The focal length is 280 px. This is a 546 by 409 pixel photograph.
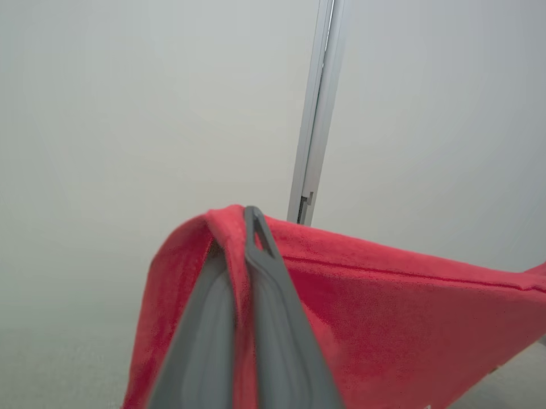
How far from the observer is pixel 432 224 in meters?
0.833

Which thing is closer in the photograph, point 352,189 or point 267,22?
point 267,22

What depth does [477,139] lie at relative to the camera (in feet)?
2.550

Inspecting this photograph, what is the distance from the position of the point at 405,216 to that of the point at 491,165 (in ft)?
0.946

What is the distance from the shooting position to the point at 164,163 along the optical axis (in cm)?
59.0

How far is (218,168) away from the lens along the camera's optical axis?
627 mm

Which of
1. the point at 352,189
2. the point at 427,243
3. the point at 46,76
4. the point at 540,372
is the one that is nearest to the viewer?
the point at 540,372

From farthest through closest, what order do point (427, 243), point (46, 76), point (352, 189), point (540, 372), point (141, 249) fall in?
point (427, 243), point (352, 189), point (141, 249), point (46, 76), point (540, 372)

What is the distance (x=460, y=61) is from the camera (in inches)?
27.32

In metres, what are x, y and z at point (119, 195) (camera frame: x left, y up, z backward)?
(0.339, 0.021, -0.587)

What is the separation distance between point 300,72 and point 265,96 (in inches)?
3.71

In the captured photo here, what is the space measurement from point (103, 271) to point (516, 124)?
3.779 feet

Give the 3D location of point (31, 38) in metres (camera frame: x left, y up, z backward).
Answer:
(0.446, 0.308, -0.450)

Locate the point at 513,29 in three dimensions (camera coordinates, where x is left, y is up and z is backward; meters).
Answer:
(-0.595, 0.432, -0.684)

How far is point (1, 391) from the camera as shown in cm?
23.7

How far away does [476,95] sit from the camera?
2.405 ft

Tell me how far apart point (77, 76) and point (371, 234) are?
789 mm

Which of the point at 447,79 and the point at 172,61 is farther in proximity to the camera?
the point at 447,79

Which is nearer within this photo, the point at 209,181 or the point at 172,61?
the point at 172,61

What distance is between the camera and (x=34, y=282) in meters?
0.600

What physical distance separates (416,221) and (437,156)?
18.8cm

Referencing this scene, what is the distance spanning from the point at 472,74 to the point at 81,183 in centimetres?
96.7

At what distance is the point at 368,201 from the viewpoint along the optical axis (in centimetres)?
76.2
